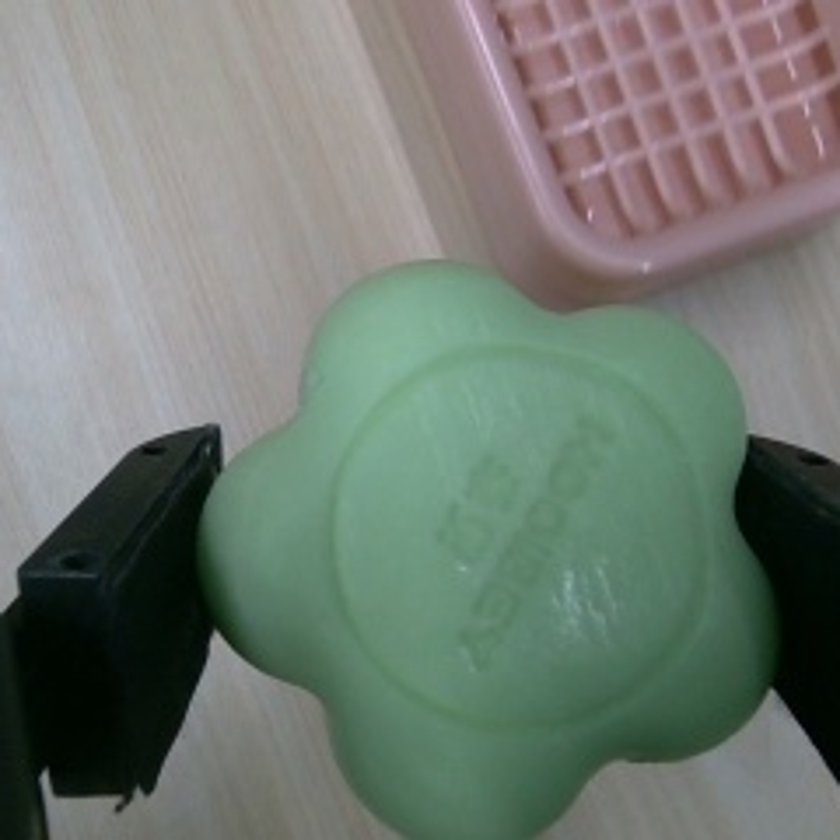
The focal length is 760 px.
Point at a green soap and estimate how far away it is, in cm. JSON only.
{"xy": [481, 568], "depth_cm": 7.2}
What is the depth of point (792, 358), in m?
0.18
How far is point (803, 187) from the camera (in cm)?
14.5
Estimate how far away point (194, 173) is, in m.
0.17
